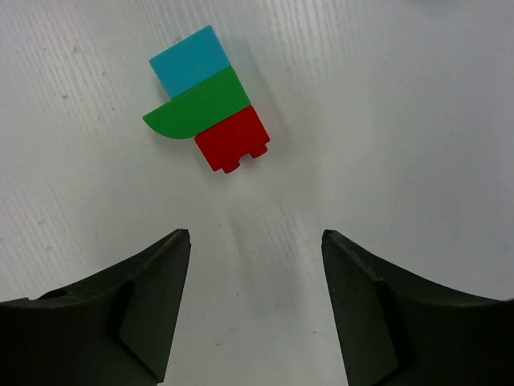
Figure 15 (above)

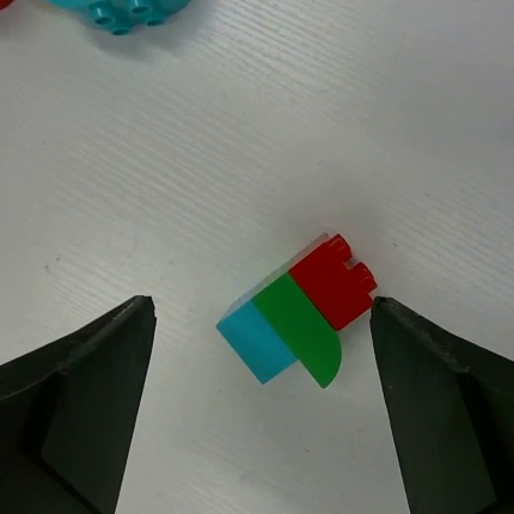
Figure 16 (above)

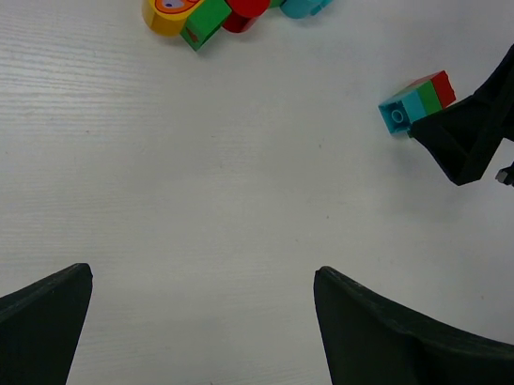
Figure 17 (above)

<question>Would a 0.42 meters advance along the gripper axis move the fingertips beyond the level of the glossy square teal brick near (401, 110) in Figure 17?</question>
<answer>Yep</answer>
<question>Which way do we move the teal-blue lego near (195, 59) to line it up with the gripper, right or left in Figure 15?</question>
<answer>right</answer>
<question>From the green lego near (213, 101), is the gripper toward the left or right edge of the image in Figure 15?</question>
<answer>right</answer>
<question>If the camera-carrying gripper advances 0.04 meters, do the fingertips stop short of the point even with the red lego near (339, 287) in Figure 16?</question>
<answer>Nope</answer>
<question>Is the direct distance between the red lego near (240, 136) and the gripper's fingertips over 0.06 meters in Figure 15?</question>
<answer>Nope</answer>
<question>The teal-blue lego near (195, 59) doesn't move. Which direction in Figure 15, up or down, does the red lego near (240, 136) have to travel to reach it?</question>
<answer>up</answer>
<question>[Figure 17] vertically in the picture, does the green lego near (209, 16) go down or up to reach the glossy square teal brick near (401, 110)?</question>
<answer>down</answer>
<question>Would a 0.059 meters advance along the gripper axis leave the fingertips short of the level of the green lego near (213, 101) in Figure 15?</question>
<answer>Nope</answer>
